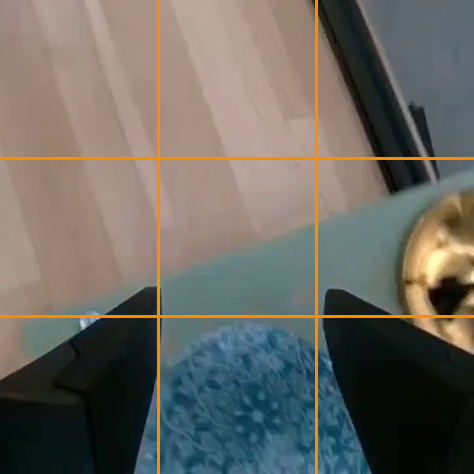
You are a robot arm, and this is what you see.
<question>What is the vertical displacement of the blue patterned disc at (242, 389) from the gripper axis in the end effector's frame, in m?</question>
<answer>I'd say 0.017 m down.</answer>
